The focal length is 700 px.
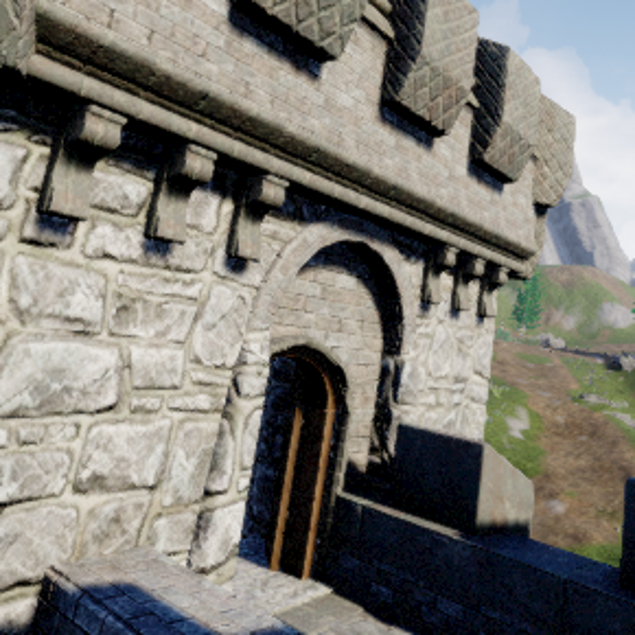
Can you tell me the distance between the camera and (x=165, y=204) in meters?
6.28

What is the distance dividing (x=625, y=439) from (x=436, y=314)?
44.1 m

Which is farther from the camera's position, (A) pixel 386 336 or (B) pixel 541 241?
(B) pixel 541 241

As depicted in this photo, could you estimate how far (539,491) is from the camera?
42.1 m

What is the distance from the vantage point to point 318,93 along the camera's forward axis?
23.4 ft

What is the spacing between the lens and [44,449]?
5.95m

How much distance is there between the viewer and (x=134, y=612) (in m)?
5.47

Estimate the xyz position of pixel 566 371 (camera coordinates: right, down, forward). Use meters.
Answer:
(24.13, 4.94, 67.73)

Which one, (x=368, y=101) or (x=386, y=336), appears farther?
(x=386, y=336)

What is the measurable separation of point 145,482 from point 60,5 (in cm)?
407

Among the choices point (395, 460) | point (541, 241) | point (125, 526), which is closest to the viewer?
point (125, 526)

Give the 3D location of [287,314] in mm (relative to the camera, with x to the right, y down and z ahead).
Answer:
(-317, -96, 8612)

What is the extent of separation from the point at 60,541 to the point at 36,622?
54 centimetres

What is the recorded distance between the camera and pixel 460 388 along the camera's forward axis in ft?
38.2

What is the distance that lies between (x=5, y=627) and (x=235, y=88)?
4466 millimetres

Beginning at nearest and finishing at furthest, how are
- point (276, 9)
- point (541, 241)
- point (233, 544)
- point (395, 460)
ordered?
point (276, 9) → point (233, 544) → point (395, 460) → point (541, 241)

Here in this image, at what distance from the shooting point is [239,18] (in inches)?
241

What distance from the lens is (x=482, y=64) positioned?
997 centimetres

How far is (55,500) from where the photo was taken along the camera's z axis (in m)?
6.10

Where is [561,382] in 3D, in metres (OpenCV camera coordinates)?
(22.17, 5.58, 63.55)

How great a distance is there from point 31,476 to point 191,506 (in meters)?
1.76

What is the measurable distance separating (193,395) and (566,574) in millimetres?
4015

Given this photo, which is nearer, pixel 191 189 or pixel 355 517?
pixel 191 189
